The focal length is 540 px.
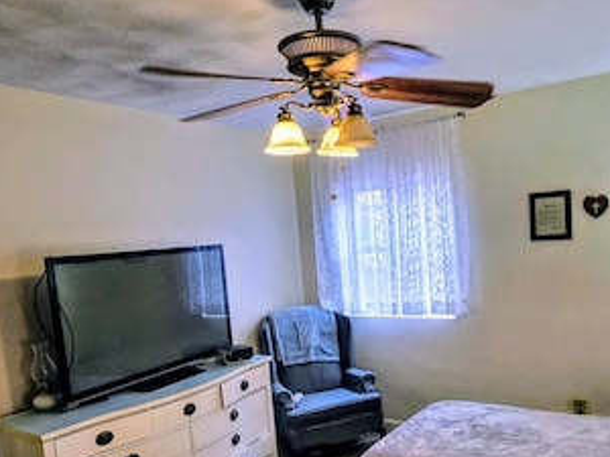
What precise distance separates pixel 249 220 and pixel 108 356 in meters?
1.57

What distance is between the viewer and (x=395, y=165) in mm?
3905

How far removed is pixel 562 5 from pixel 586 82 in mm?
1284

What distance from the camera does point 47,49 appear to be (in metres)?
2.52

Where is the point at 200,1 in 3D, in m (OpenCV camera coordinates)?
(-0.33, -0.76, 2.05)

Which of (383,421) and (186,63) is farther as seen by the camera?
(383,421)

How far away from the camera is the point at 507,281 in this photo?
351 cm

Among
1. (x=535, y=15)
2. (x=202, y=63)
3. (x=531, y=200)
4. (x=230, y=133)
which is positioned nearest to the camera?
(x=535, y=15)

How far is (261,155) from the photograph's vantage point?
4.37 m

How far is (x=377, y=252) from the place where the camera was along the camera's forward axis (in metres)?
4.03

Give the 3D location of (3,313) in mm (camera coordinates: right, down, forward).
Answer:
(-1458, 450, 2929)

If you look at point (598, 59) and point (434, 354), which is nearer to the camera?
point (598, 59)

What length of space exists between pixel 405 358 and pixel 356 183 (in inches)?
54.1

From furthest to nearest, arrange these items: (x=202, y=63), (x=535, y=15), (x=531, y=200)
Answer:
(x=531, y=200) → (x=202, y=63) → (x=535, y=15)

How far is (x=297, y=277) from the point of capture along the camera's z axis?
4.57 metres

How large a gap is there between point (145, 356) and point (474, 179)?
7.73 feet

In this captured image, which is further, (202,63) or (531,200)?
(531,200)

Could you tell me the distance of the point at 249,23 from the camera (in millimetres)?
2243

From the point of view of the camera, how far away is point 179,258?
3436 mm

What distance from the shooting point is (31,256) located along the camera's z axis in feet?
10.0

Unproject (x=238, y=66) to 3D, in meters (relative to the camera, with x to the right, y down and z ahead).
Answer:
(-0.28, -0.75, 2.75)

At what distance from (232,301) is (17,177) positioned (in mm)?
1551

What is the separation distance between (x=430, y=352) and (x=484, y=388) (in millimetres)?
480
